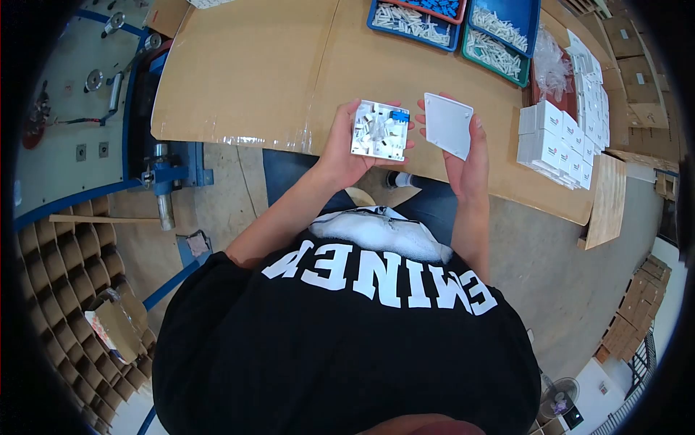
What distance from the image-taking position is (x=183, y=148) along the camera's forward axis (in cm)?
108.3

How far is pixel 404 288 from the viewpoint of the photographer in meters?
0.251

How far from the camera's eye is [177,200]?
1215mm

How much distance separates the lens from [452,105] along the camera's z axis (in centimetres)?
25.7

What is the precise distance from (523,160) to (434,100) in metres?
0.421

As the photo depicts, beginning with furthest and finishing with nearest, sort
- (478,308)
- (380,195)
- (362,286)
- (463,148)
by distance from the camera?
(380,195)
(463,148)
(478,308)
(362,286)

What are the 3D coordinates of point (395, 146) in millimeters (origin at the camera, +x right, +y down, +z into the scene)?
(69, -103, 343)

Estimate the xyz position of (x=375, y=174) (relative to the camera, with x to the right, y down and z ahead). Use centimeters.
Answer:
(12.5, -19.9, 122.5)

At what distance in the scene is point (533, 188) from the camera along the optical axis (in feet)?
1.773

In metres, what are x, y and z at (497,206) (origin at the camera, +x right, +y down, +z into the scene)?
(0.954, -0.025, 1.245)

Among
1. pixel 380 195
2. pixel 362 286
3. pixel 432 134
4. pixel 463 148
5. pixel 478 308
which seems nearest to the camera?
pixel 362 286

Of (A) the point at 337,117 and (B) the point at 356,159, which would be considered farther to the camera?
(B) the point at 356,159

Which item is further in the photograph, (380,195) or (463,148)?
(380,195)

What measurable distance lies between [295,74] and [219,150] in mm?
1011

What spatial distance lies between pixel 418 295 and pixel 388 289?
0.037m

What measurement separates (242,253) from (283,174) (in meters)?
0.247

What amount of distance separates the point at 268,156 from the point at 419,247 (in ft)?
1.491

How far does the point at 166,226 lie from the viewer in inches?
40.08

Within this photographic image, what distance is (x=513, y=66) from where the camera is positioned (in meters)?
0.423

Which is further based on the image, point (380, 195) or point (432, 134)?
point (380, 195)

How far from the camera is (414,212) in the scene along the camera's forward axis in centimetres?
56.9

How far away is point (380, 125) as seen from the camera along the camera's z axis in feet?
1.074

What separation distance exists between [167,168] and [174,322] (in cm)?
124.6
